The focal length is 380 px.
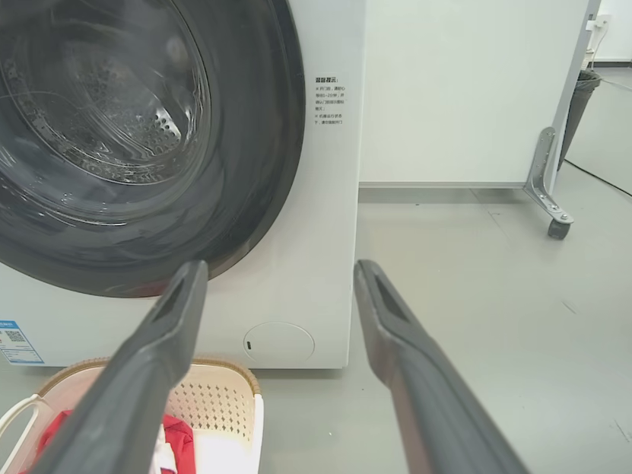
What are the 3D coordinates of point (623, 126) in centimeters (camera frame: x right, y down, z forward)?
(139.4, -50.1, 177.6)

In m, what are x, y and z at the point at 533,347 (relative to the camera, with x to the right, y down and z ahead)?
(0.392, 0.200, 0.682)

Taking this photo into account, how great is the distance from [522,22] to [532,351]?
73.0 cm

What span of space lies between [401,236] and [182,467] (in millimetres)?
758

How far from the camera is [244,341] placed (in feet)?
1.88

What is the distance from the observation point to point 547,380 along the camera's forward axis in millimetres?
621

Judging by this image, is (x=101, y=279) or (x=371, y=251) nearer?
(x=101, y=279)

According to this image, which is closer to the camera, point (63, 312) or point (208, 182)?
point (208, 182)

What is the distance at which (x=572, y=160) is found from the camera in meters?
1.44

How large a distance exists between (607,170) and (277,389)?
138.9cm

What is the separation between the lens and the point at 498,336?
0.71m

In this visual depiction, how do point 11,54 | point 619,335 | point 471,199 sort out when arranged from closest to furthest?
point 11,54 < point 619,335 < point 471,199

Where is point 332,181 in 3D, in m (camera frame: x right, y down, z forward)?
(0.018, -0.064, 0.443)

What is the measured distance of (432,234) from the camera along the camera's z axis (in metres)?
1.03

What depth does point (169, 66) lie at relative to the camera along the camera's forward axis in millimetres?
394

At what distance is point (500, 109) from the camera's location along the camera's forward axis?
1.00 m

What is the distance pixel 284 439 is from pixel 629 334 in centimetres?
65.9

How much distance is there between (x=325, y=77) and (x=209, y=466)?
0.52 m

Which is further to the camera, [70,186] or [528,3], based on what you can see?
[528,3]

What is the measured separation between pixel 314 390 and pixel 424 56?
80.2cm

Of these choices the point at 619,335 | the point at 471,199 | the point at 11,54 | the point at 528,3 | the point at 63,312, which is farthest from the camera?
the point at 471,199

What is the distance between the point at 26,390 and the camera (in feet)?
2.03

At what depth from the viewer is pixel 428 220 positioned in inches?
43.29
